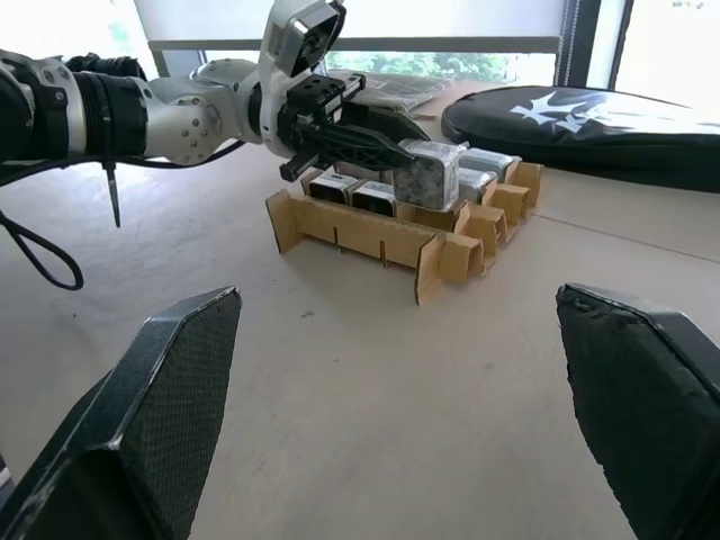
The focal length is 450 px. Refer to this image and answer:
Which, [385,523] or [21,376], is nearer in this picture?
[385,523]

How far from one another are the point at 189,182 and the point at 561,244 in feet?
1.355

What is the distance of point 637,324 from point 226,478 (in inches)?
7.78

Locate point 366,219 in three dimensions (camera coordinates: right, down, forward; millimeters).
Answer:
(9, -37, 336)

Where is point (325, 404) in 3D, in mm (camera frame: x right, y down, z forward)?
(-15, 74, 242)

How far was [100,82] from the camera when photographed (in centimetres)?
30.5

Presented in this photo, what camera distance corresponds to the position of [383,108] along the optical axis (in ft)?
1.108

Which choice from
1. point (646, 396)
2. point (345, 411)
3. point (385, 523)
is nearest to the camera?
point (646, 396)

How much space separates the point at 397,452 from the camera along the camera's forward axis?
0.697ft

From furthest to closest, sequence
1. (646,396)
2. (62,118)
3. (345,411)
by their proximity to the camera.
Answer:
(62,118), (345,411), (646,396)

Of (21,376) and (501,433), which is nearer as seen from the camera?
(501,433)

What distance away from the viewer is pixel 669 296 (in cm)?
28.3

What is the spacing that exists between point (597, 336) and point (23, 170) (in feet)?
1.118

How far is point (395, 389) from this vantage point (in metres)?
0.246

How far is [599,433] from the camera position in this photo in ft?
0.267

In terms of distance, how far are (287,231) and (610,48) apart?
0.946 m

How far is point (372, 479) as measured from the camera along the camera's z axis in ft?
0.663

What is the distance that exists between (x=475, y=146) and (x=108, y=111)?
0.370 metres

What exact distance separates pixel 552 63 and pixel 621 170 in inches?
19.16

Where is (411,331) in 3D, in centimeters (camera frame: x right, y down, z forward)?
(3.7, 4.0, 28.4)

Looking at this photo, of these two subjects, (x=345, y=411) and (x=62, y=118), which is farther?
(x=62, y=118)

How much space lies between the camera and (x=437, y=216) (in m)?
0.339

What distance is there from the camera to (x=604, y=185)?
1.384ft
